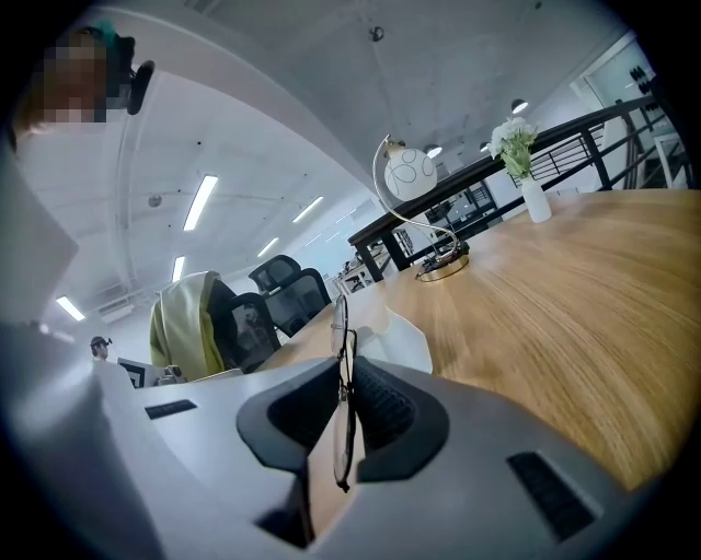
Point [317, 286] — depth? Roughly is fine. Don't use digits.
nine hundred eighty-one millimetres
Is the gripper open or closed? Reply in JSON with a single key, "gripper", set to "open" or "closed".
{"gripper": "closed"}
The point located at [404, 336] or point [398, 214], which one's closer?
the point located at [404, 336]
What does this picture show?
A wide-angle view from a gripper holding a pair of glasses by a wooden table, in an office with mesh-backed chairs, a lamp and a vase of white flowers.
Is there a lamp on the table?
Yes, a lamp with a rounded white shade stands on the table.
